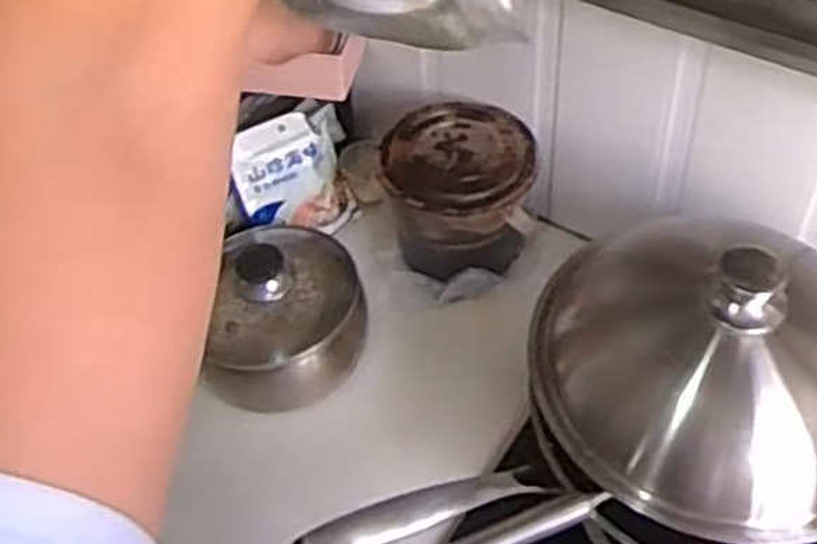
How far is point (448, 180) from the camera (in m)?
0.96
